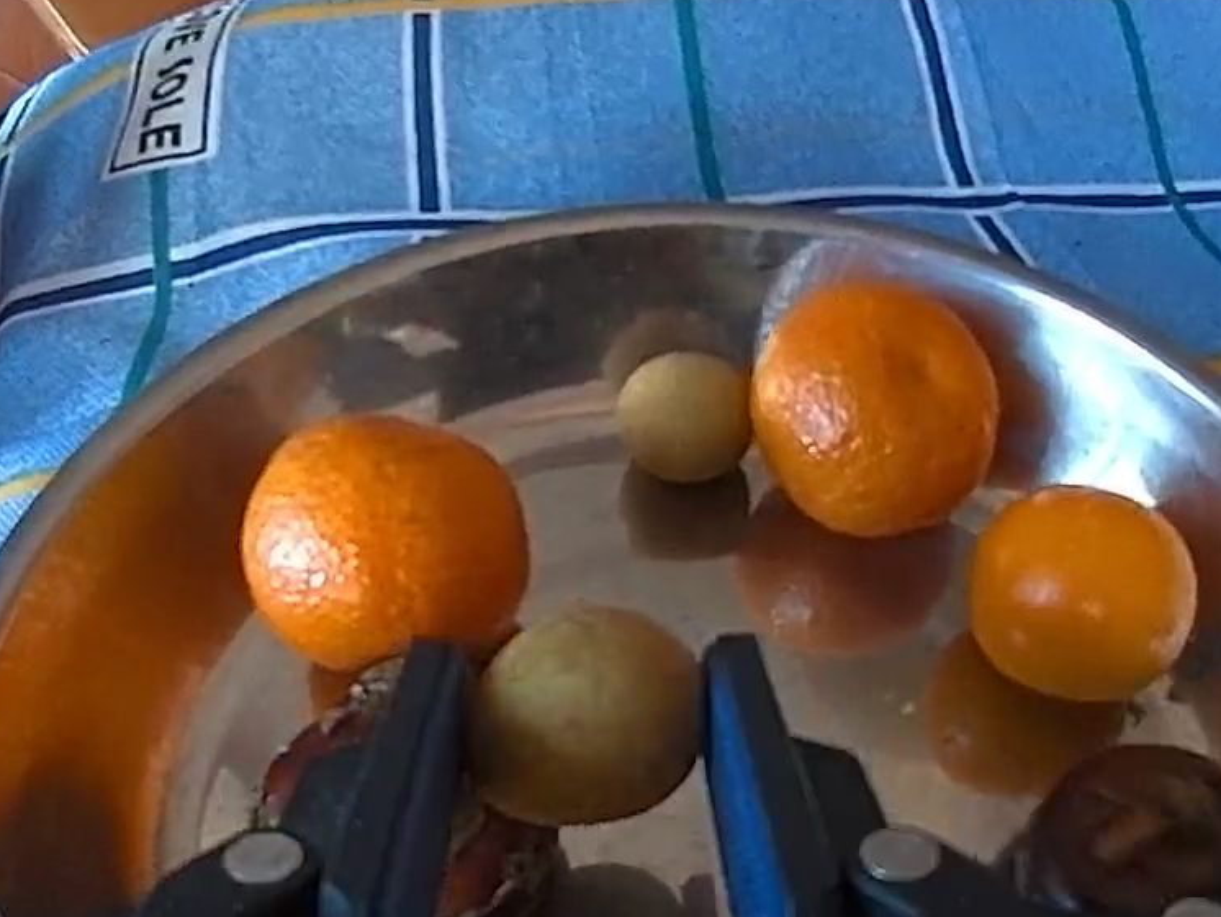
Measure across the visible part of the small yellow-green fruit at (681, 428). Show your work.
Physical size ≈ 2.6 cm
Edge pixels: (681, 351), (681, 485)
Size in the image = 485 - 351 = 134 px
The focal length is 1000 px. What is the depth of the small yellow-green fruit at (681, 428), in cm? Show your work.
Distance = focal length * physical size / size in the image = 1000 * 2.6 / 134 = 19.4 cm
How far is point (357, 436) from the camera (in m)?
0.153
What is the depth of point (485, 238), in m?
0.208
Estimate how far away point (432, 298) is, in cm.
20.5
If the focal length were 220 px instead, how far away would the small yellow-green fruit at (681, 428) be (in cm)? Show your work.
Distance = focal length * physical size / size in the image = 220 * 2.6 / 134 = 4.3 cm
